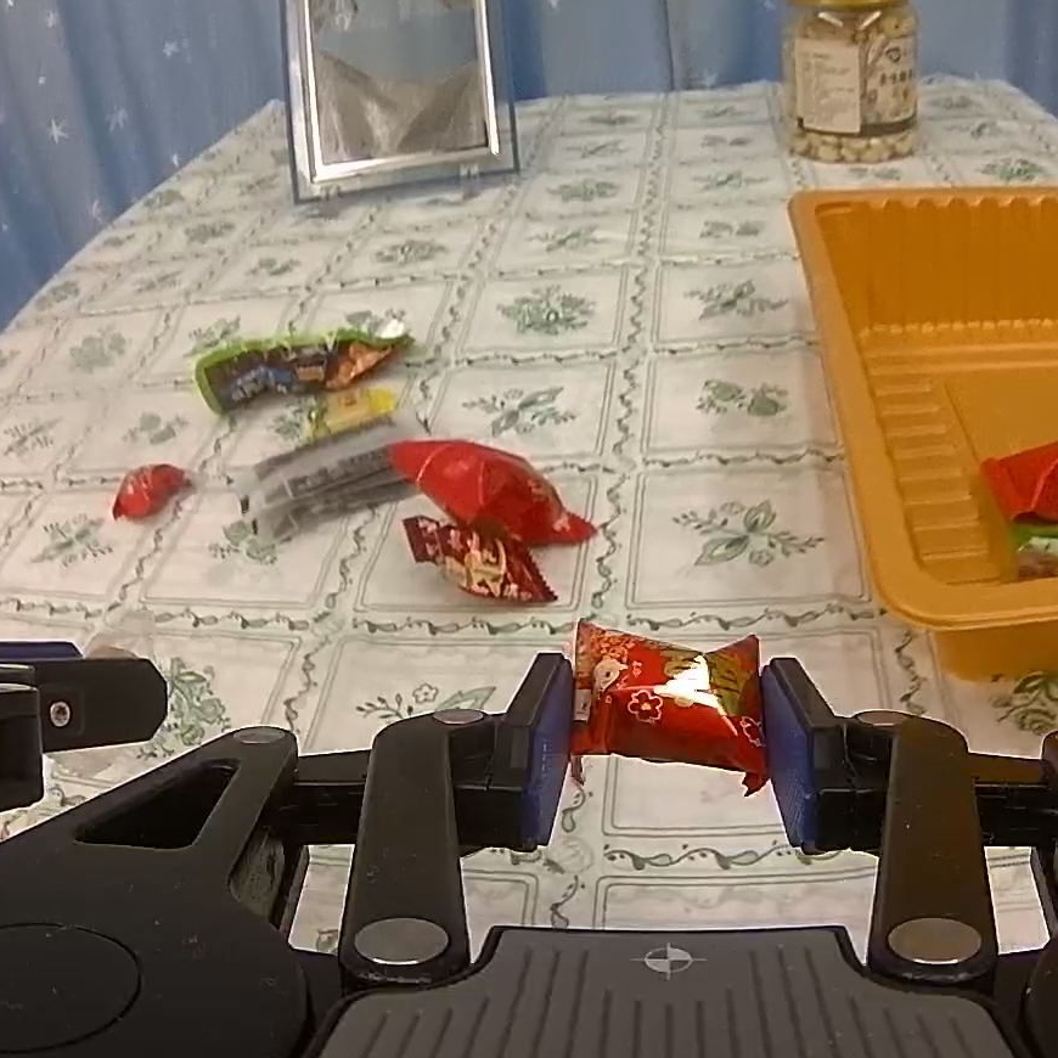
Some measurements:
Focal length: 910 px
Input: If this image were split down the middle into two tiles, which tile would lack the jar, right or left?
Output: left
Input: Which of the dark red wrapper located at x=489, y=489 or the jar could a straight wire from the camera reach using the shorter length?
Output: the dark red wrapper
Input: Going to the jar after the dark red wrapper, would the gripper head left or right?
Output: right
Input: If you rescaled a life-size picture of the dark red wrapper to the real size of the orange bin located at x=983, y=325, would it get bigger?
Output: yes
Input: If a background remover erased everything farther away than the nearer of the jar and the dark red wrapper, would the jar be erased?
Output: yes
